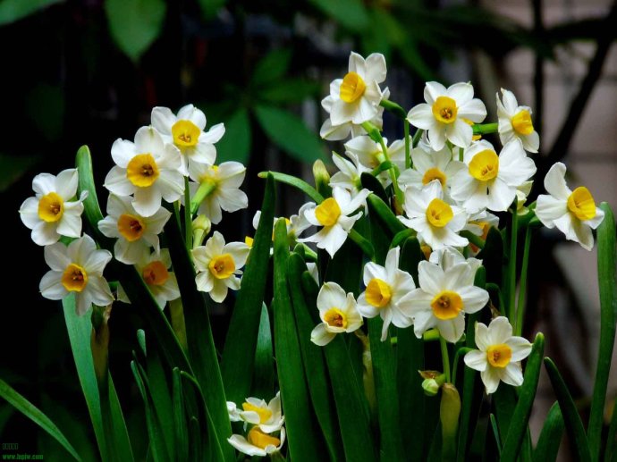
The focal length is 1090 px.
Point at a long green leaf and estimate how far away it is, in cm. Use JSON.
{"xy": [604, 325], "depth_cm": 53.0}
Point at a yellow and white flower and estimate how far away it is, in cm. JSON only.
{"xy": [386, 292], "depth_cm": 48.9}
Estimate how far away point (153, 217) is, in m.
0.507
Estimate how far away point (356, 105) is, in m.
0.536
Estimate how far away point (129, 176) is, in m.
0.498
